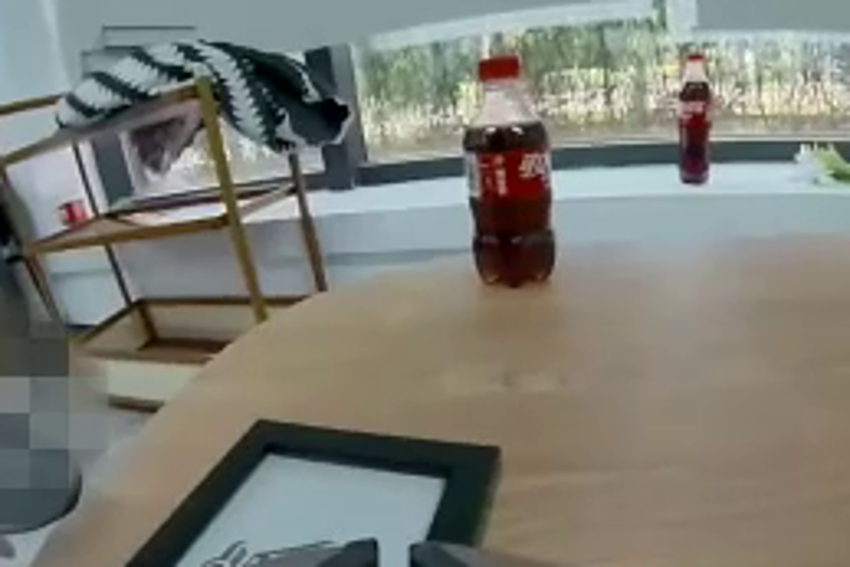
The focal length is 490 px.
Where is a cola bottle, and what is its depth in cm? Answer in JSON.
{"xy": [507, 136], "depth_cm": 31.3}
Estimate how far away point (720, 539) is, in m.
0.14
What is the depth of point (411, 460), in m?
0.19
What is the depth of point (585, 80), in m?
1.10
